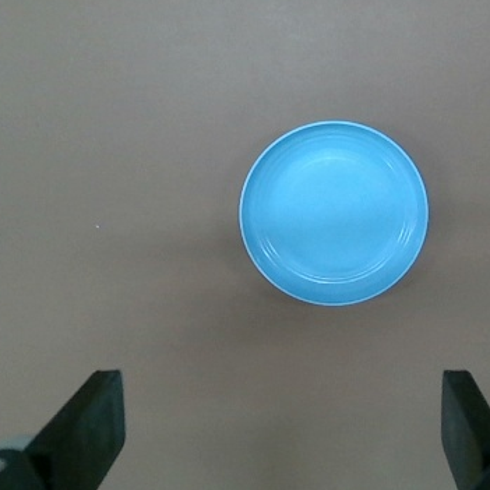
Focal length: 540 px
Operator: how wide would u say the blue plate at pixel (334, 205) is
Use millimeters. Digits only.
Robot: 197
Operator: What's the distance from my viewpoint to the blue plate at pixel (334, 205) in millimeters? Digits only.
Robot: 582
